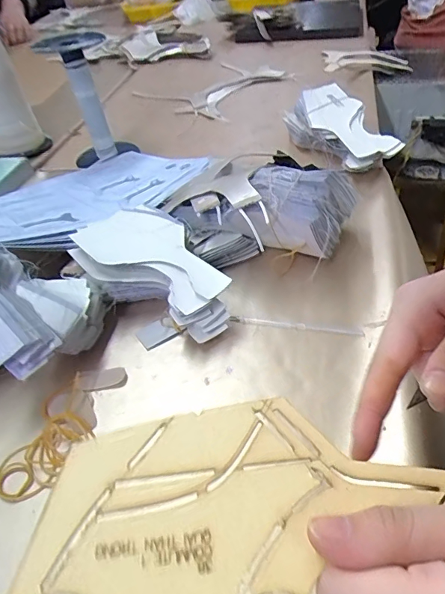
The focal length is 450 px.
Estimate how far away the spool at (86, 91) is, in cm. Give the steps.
Edge pixels: (66, 33), (105, 161)
True size ≈ 19.6 cm
Apparent size = √((105 - 66)² + (161 - 33)²) = 134 px
Depth = focal length · true size / apparent size = 450 · 19.6 / 134 = 65.8 cm
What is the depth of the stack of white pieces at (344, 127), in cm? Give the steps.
Edge pixels: (303, 90), (391, 158)
True size ≈ 15.4 cm
Apparent size = √((391 - 303)² + (158 - 90)²) = 111 px
Depth = focal length · true size / apparent size = 450 · 15.4 / 111 = 62.4 cm
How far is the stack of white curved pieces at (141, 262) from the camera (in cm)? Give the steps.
Edge pixels: (70, 235), (228, 321)
True size ≈ 17.9 cm
Apparent size = √((228 - 70)² + (321 - 235)²) = 180 px
Depth = focal length · true size / apparent size = 450 · 17.9 / 180 = 44.7 cm
